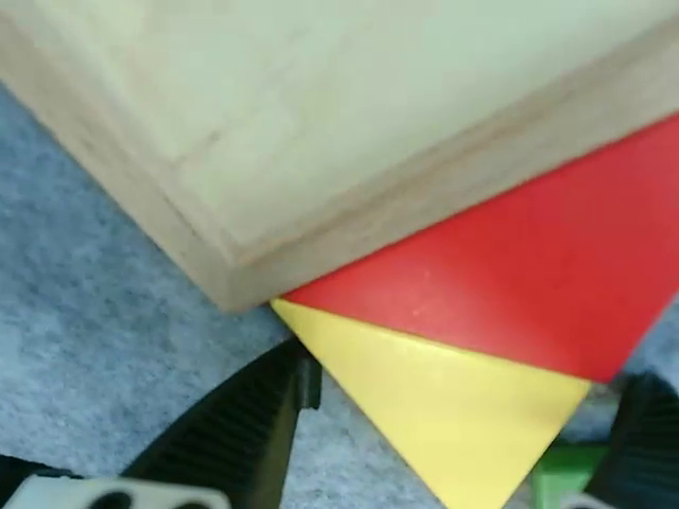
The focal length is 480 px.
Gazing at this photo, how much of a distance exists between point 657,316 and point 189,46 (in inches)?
3.79

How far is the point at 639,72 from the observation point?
2.82 inches

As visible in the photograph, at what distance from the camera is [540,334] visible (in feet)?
0.313

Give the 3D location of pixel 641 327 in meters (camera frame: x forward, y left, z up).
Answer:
(0.091, -0.055, -0.014)

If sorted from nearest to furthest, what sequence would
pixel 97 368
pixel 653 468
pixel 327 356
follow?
pixel 653 468
pixel 327 356
pixel 97 368

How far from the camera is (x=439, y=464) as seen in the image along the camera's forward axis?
0.118 m

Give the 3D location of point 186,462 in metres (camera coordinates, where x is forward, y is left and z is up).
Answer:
(0.079, 0.027, -0.034)

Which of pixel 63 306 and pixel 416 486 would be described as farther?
pixel 416 486

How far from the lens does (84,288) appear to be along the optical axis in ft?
0.377

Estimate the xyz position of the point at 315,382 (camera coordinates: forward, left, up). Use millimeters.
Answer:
(111, 9, -30)

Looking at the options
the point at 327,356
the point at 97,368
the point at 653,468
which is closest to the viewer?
the point at 653,468

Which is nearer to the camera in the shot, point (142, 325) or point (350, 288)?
point (350, 288)

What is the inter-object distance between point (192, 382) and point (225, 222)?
0.055m

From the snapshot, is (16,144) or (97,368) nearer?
(16,144)

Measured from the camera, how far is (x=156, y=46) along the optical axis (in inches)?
3.13

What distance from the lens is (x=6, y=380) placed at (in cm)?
14.0

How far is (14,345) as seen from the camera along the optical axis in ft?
0.429

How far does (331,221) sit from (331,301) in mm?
18

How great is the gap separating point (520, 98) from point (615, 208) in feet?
0.082

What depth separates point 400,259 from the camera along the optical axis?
0.304 feet

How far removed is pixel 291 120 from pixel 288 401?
5.7cm

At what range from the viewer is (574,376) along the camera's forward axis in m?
0.099
